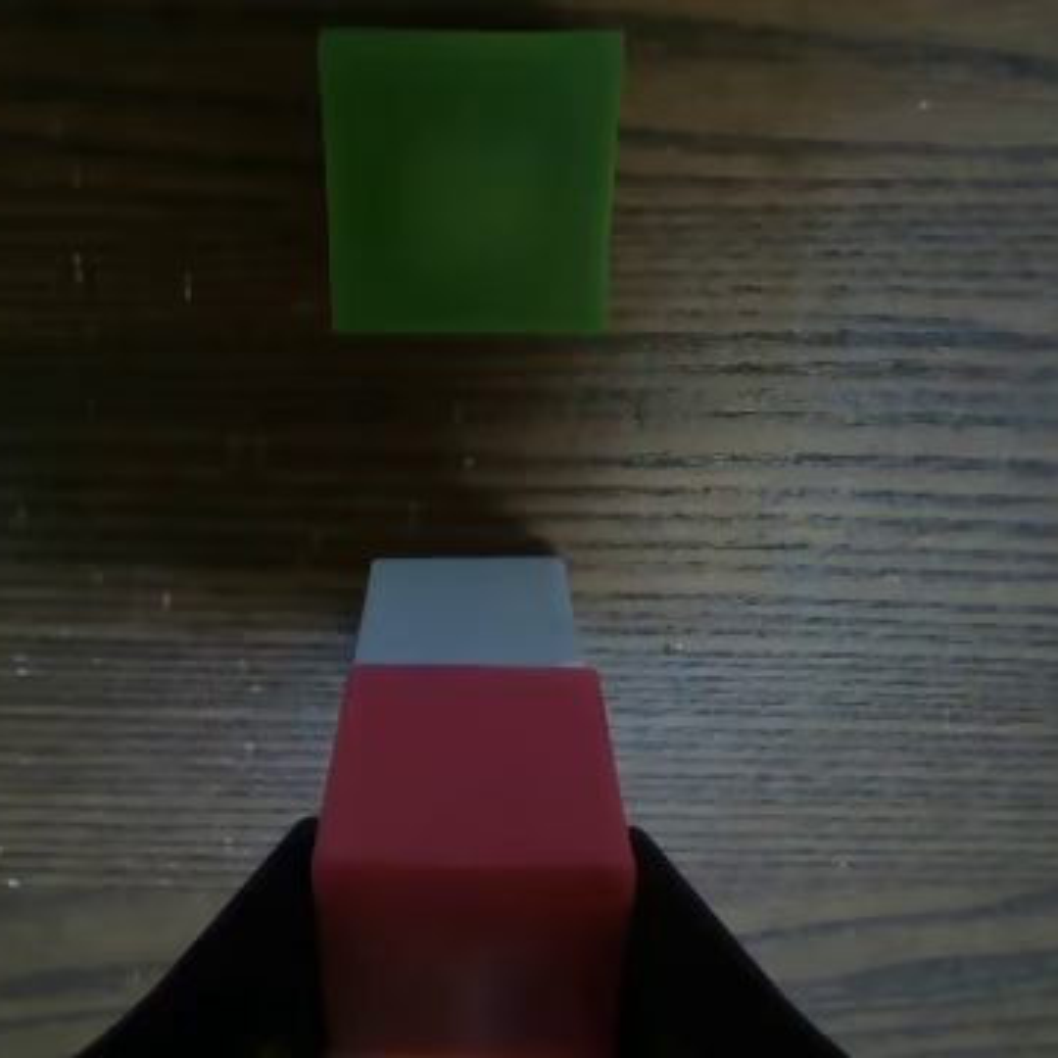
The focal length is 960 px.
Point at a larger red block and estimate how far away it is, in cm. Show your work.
Location: (474, 865)
Opposite edges: (315, 859), (633, 863)
Apparent size = √((633 − 315)² + (863 − 859)²) = 318 px
Actual size ≈ 2.5 cm
Distance from the camera = focal length × actual size / apparent size = 960 × 2.5 / 318 = 7.5 cm
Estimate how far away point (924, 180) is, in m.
0.109
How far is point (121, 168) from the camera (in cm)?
10.8
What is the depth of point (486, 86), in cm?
8.0
